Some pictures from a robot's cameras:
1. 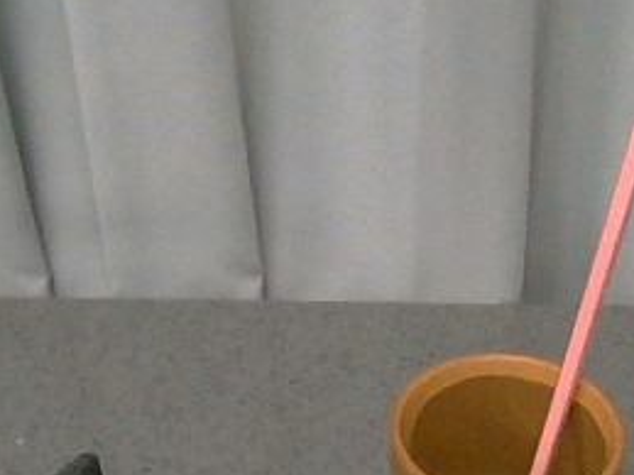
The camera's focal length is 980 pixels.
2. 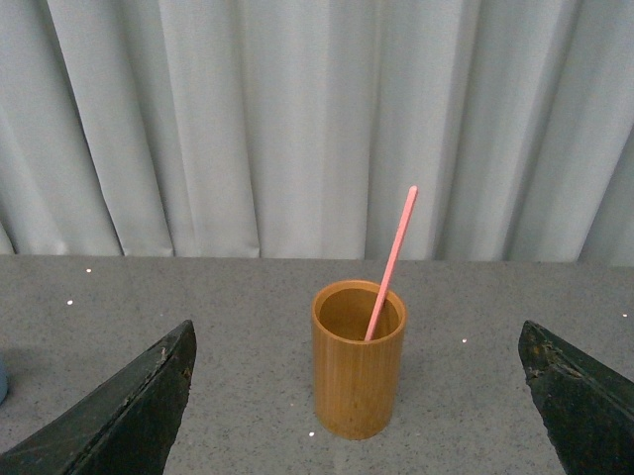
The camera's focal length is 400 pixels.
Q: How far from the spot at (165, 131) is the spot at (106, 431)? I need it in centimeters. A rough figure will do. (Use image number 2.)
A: 56
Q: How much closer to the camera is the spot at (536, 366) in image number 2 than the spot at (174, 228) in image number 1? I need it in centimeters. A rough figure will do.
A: 53
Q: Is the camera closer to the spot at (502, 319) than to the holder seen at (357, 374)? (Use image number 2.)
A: No
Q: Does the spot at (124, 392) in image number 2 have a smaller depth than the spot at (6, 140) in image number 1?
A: Yes
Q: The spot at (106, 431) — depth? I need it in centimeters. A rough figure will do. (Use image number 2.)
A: 6
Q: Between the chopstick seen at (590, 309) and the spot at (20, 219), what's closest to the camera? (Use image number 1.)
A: chopstick seen at (590, 309)
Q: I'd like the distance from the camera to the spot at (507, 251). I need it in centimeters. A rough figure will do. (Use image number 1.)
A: 62
